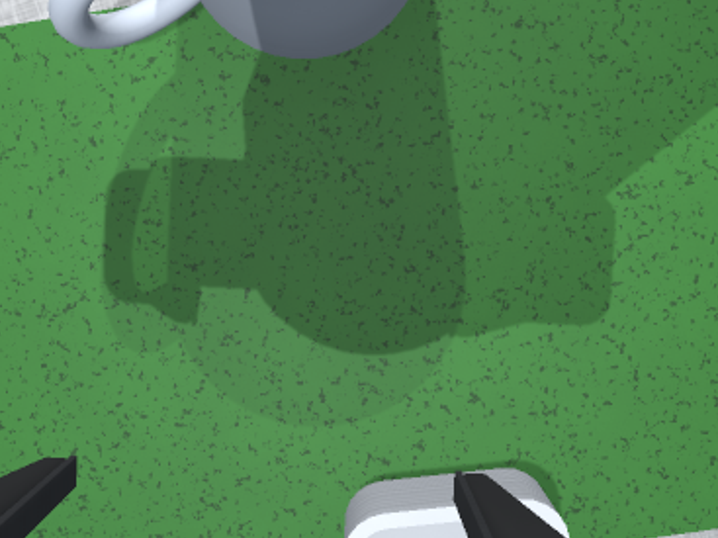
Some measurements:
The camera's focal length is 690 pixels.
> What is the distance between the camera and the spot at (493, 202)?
9.3 inches
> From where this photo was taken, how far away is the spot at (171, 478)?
9.7 inches
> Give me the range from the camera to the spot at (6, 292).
9.5 inches
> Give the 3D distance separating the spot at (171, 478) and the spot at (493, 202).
5.9 inches
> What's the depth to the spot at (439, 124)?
9.3 inches
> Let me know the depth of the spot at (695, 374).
9.5 inches
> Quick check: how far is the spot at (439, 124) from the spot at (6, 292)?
6.4 inches
